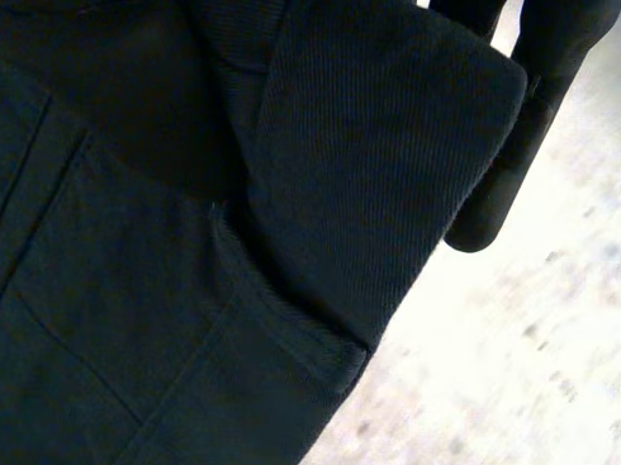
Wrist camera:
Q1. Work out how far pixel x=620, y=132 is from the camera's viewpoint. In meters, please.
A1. about 0.882 metres

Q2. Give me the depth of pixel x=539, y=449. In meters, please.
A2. about 0.553 metres

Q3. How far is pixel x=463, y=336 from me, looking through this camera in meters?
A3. about 0.598 metres

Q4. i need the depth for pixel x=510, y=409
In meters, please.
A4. about 0.567 metres

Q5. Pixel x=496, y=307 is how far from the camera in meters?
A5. about 0.630 metres

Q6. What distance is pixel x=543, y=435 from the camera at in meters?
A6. about 0.562 metres

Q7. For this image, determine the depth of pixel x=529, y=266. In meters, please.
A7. about 0.676 metres

